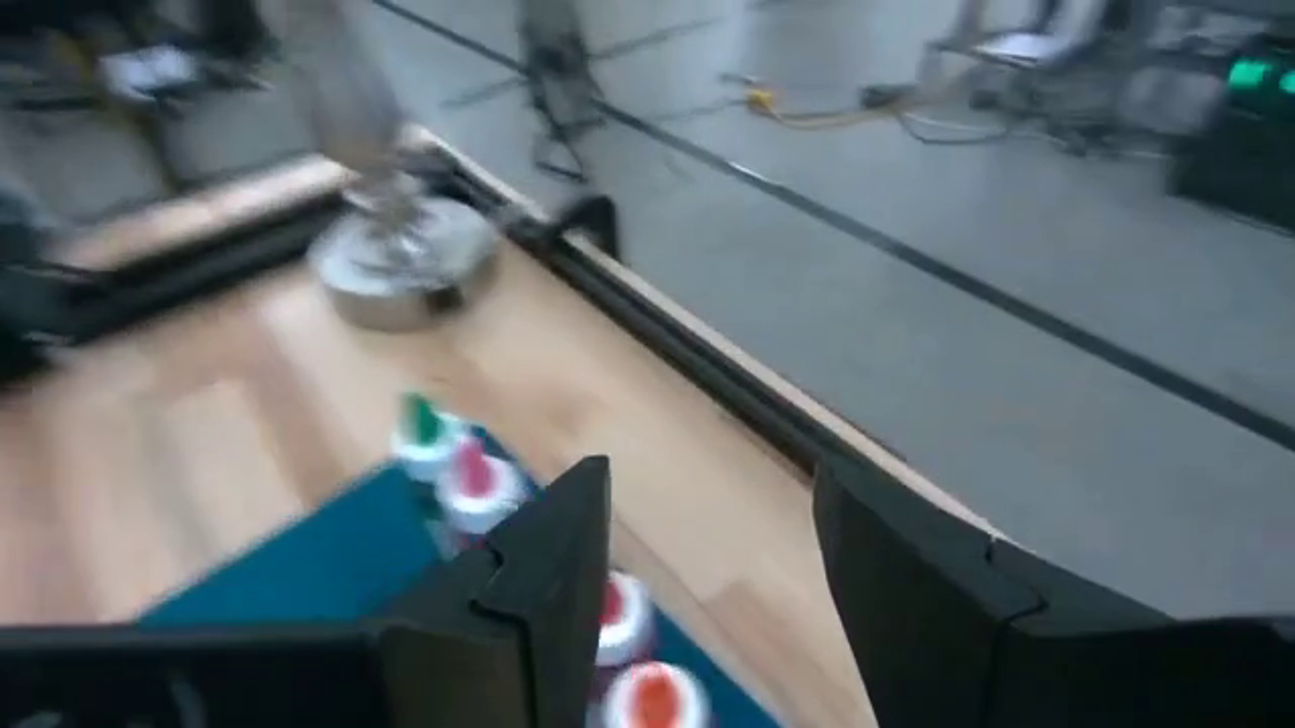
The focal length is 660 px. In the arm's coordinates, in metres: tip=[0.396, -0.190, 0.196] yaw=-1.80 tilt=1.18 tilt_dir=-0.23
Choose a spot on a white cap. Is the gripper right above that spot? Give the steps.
White cap: at (658, 698)
Where the gripper would land: (691, 712)
Gap right in the image ≈ -0.009 m
Gap up in the image ≈ 0.005 m
Image right, in the arm's axes = (cos(yaw), sin(yaw)) = (cos(-1.80), sin(-1.80)) = (-0.227, -0.974)
Image up, in the arm's axes = (-sin(yaw), cos(yaw)) = (0.974, -0.227)
Move = gap right × image right + gap up × image up = -0.009 × (-0.227, -0.974) + 0.005 × (0.974, -0.227) = (0.007, 0.008) m
Goal = tip + move = (0.396, -0.190) + (0.007, 0.008) = (0.403, -0.182) m
Distance to move = √(0.007² + 0.008²) = 0.011 m
Lined up (within 0.02 m)? 0.011 < 0.02, so yes
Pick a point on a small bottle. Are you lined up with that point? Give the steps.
Small bottle: at (478, 486)
Where the gripper would land: (691, 712)
Gap right in the image ≈ -0.074 m
Gap up in the image ≈ 0.079 m
Image right, in the arm's axes = (cos(yaw), sin(yaw)) = (cos(-1.80), sin(-1.80)) = (-0.227, -0.974)
Image up, in the arm's axes = (-sin(yaw), cos(yaw)) = (0.974, -0.227)
Move = gap right × image right + gap up × image up = -0.074 × (-0.227, -0.974) + 0.079 × (0.974, -0.227) = (0.094, 0.054) m
Goal = tip + move = (0.396, -0.190) + (0.094, 0.054) = (0.490, -0.136) m
Distance to move = √(0.094² + 0.054²) = 0.108 m
Lined up (within 0.02 m)? 0.108 ≥ 0.02, so no
